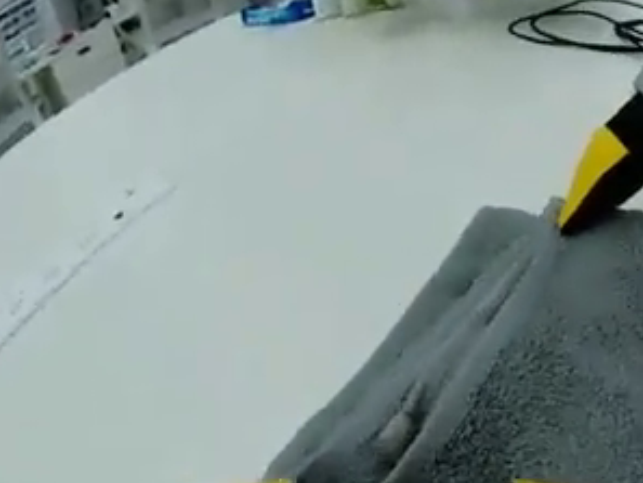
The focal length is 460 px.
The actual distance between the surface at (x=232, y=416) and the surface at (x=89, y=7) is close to 132 in.
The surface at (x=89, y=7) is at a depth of 102 in.
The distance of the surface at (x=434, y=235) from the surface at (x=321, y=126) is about 7 in.
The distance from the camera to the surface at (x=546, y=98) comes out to 14 in.
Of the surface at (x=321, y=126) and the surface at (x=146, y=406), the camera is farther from the surface at (x=321, y=126).
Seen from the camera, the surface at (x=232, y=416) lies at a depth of 8 in.
